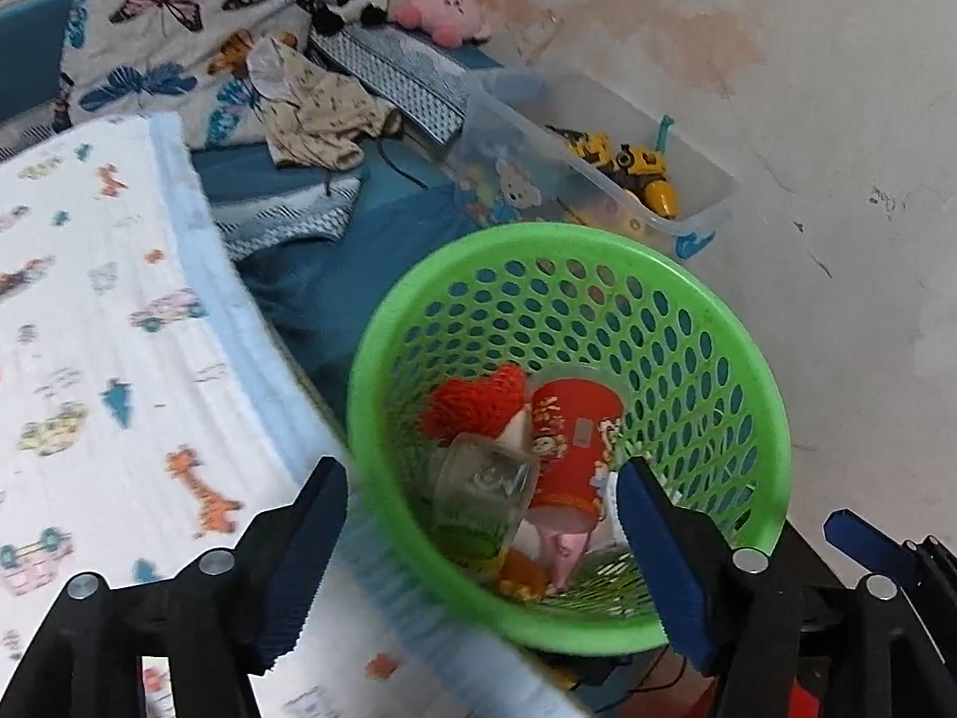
From the cartoon-print quilt at 68,389 to the red can at 575,400 it is 34 centimeters.
From the camera's viewpoint, the closer of the red can and the cartoon-print quilt is the cartoon-print quilt.
Measured across, the red can comes to 6 centimeters.
